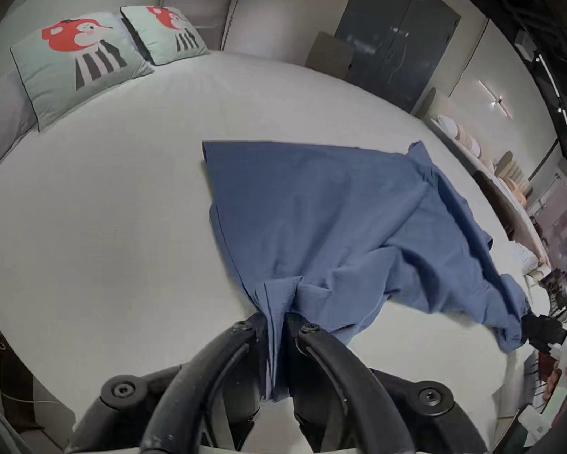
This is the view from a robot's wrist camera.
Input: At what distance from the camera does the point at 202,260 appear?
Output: around 5.8 inches
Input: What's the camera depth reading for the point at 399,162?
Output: around 13.4 inches
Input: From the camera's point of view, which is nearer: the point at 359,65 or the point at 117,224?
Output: the point at 117,224
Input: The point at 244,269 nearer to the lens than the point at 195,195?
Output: yes
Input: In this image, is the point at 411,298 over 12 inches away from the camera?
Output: no
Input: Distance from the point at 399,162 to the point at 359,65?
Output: around 106.3 inches
